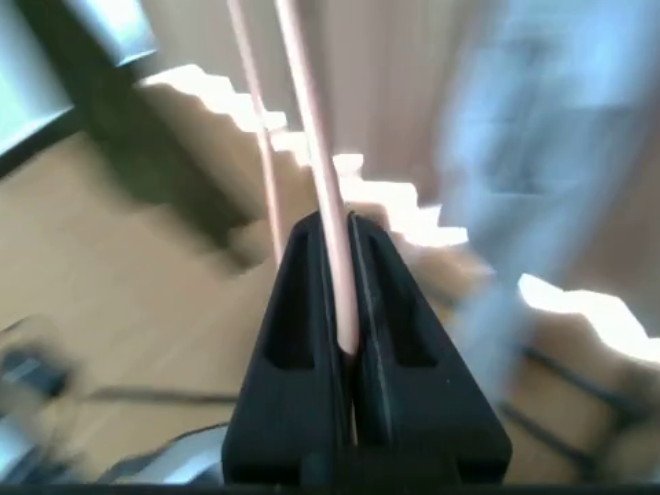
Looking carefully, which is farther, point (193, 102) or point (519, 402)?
point (193, 102)

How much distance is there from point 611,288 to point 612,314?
0.073m

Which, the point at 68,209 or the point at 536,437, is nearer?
the point at 536,437

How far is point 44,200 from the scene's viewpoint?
58.51 inches

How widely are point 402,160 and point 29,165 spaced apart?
1.377m

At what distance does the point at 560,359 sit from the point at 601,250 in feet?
0.854

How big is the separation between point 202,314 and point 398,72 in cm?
78.4

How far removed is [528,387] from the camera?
1.006 meters

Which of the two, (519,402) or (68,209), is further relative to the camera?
(68,209)

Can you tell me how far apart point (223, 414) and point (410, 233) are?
681mm

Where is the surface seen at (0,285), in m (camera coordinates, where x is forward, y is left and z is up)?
(1.339, 1.049, -0.120)

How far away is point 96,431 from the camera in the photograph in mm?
1068

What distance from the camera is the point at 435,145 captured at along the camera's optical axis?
1.029m

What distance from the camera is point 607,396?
0.964 metres

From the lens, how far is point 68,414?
3.603 feet

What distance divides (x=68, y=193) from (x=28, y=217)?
15.9 centimetres

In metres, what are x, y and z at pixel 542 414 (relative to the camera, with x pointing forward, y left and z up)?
(0.970, -0.453, -0.358)

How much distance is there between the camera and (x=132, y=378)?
113.8 cm

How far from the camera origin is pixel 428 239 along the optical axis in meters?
1.235

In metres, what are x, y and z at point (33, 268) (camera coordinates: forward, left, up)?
(1.355, 0.949, -0.068)

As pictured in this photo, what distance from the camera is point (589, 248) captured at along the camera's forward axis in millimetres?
951
